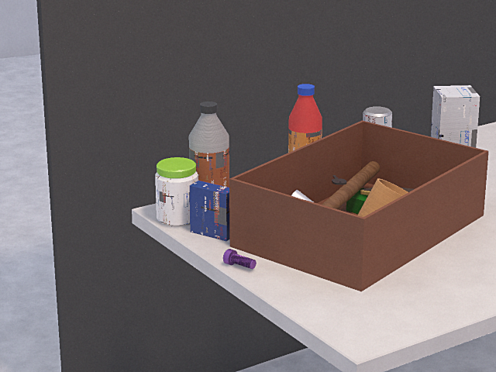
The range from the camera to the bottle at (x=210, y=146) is 2.04 m.
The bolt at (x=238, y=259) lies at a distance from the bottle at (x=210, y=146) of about 0.25 m.
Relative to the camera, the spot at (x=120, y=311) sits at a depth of 2.56 m.
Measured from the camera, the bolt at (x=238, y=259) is 1.87 m away.
